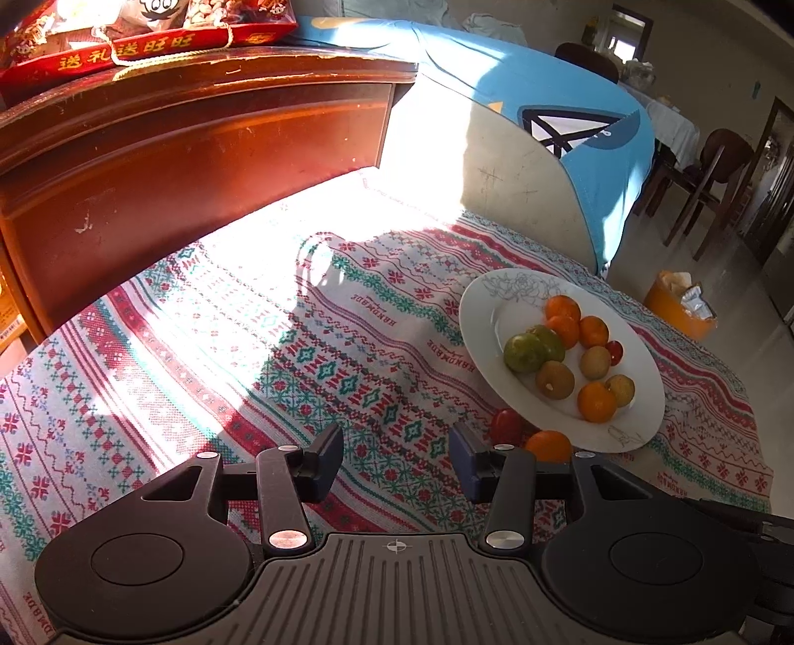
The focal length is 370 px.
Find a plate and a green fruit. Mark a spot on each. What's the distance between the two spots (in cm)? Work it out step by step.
Plate: pixel (505, 301), depth ≈ 31.8 cm
Green fruit: pixel (525, 352), depth ≈ 24.5 cm
Difference across the image ≈ 4.4 cm
Depth difference = 31.8 − 24.5 = 7.3 cm
Straight-line distance = √(difference across the image² + depth difference²) = √(4.4² + 7.3²) = 8.5 cm
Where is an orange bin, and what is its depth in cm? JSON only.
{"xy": [660, 301], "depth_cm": 67.8}
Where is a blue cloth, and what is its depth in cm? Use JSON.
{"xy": [516, 81], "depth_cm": 32.0}
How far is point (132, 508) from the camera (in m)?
0.06
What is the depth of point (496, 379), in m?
0.24
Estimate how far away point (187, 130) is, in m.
0.21
